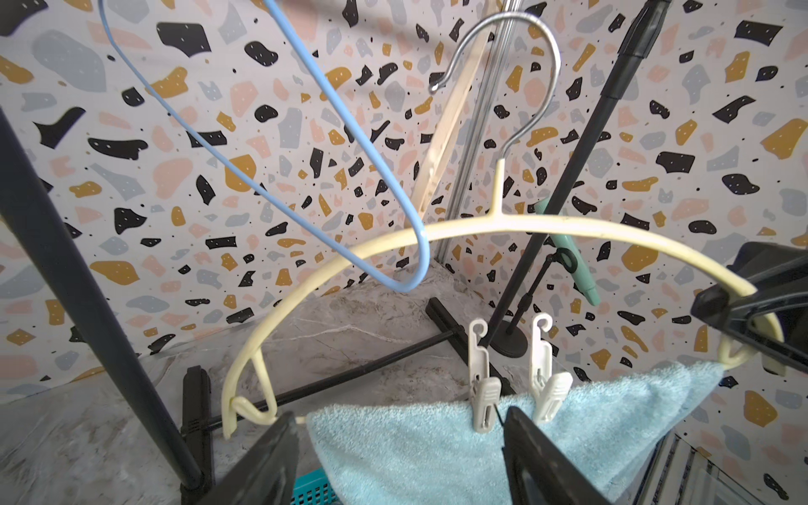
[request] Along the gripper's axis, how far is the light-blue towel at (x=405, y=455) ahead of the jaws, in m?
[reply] 0.074 metres
